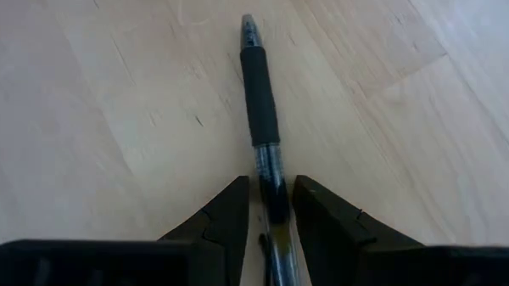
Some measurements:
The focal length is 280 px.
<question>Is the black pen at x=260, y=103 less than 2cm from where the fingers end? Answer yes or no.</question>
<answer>no</answer>
